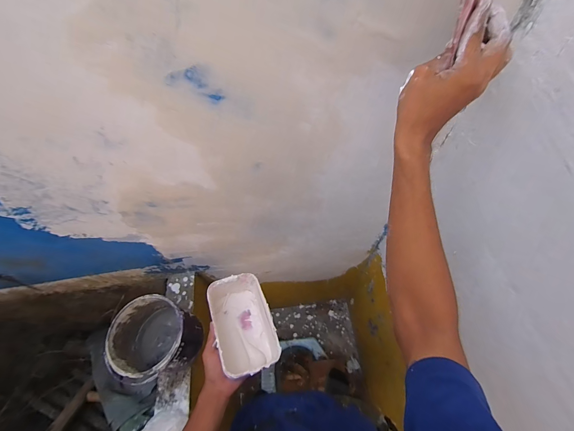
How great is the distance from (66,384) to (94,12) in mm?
1628

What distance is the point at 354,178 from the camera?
0.59 metres

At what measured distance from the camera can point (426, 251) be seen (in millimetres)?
323

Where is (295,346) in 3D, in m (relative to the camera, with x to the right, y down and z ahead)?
(0.047, 0.725, 1.510)

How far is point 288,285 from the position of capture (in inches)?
63.92

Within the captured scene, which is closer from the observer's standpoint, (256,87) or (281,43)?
(281,43)

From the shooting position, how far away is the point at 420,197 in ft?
1.04

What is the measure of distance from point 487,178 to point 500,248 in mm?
106

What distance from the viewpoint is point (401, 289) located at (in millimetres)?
339

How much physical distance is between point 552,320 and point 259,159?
1.531 feet

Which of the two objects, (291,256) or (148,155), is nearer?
(148,155)

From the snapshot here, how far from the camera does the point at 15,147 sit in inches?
16.92

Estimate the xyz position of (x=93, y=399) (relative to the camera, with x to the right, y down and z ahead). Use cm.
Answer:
(-81.3, 77.2, 114.1)

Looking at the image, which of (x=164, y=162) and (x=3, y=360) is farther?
(x=3, y=360)

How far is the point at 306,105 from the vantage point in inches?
15.84

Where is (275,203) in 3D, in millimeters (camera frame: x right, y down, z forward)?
(-26, -29, 631)

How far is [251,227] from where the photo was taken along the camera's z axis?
71.8 cm

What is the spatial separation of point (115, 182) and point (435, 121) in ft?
1.76

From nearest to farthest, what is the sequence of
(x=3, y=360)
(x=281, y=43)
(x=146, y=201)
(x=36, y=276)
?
1. (x=281, y=43)
2. (x=146, y=201)
3. (x=36, y=276)
4. (x=3, y=360)

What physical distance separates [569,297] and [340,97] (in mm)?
373

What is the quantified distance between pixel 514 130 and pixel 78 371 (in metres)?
1.85

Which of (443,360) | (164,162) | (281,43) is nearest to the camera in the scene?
(443,360)

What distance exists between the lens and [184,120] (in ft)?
1.35
